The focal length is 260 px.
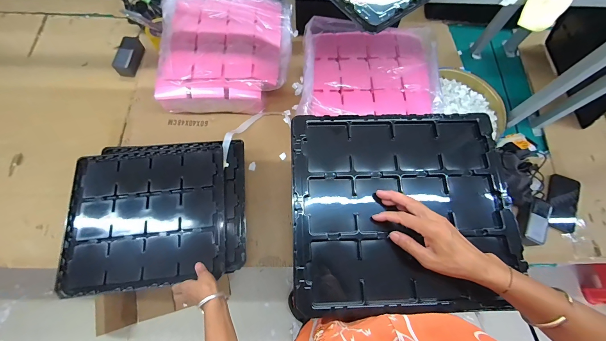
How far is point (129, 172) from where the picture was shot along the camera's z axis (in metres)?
0.678

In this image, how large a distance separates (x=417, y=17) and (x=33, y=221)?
139.4 cm

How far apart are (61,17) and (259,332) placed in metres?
1.503

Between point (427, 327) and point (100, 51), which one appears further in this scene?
point (100, 51)

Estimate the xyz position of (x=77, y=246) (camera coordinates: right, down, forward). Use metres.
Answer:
(-0.533, 0.180, 0.622)

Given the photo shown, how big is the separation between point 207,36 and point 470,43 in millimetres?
914

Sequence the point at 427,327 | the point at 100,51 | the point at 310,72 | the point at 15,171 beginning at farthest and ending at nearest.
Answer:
the point at 100,51 → the point at 15,171 → the point at 310,72 → the point at 427,327

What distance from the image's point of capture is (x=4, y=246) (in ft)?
2.303

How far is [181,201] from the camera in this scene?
0.664 m

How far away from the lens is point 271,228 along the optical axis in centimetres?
75.5

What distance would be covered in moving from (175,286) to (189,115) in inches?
20.05

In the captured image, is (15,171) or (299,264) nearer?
(299,264)

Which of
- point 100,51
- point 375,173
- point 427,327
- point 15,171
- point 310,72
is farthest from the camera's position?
point 100,51

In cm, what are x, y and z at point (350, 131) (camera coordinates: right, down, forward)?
(8.8, -7.2, 48.8)

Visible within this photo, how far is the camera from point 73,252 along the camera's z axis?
61.9 centimetres

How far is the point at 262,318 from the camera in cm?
127.8

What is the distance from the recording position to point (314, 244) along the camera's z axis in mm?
435

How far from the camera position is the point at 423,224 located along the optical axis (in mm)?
383

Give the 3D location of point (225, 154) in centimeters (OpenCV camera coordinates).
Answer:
(-21.0, -4.4, 71.7)

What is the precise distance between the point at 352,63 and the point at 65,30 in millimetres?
1023

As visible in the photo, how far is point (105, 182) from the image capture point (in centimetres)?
66.8

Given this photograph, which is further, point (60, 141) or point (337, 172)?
point (60, 141)

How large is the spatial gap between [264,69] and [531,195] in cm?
82.9
